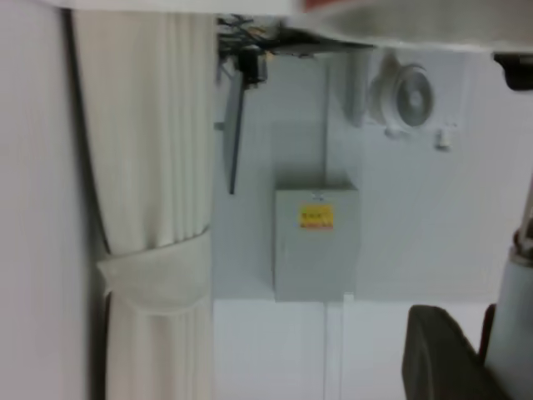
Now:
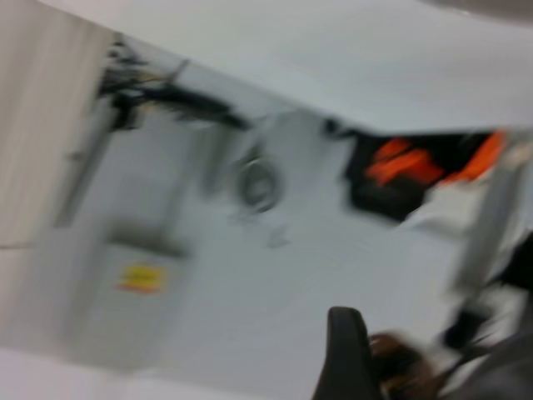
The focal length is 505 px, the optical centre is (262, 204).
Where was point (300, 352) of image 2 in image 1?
[497, 257]
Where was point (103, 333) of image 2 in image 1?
[296, 276]
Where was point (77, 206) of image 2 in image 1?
[241, 168]
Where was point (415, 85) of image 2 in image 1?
out of view
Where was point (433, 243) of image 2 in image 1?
out of view
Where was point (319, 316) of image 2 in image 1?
[511, 217]
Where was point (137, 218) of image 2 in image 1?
[297, 165]
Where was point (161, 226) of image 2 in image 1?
[321, 167]
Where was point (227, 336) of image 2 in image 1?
[414, 256]
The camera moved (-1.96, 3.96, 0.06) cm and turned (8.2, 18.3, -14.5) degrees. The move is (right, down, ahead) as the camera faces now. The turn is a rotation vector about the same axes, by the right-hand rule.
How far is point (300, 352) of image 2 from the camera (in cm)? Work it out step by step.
Match in image 1: (497, 257)
Lens distortion: small
Without the rotation = (497, 257) rotated by (-8.2, -18.3, 14.5) degrees = (299, 359)
Parallax in y = 359 − 352 = 7 px, too small to triangulate
Depth by eye ≈ 265.1 cm
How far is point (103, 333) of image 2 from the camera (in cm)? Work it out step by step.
Match in image 1: (296, 276)
Lens distortion: small
Without the rotation = (296, 276) rotated by (-8.2, -18.3, 14.5) degrees = (101, 341)
Parallax in y = 341 − 333 = 8 px, too small to triangulate
Depth by eye ≈ 223.2 cm
